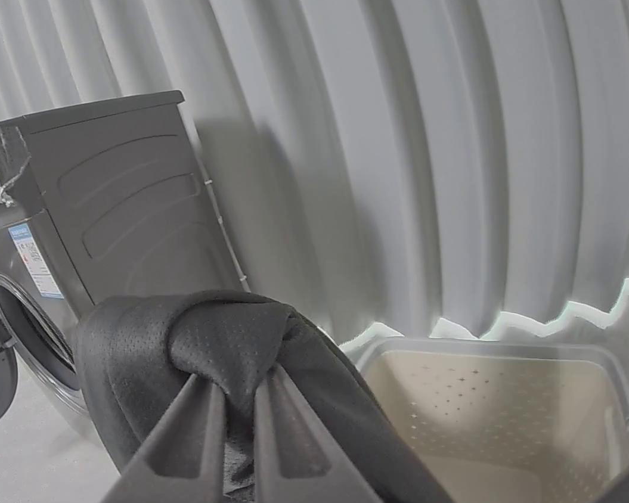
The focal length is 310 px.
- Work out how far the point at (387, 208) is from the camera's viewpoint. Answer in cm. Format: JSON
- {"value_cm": 76.5}
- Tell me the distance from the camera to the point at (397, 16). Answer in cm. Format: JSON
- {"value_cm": 55.2}
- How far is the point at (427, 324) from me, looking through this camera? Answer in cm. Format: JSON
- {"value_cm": 89.8}
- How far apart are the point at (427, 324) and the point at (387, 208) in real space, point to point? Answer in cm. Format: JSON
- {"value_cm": 36.9}
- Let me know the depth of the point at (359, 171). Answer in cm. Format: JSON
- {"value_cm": 76.8}
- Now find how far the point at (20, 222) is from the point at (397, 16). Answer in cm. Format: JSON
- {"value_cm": 77.9}
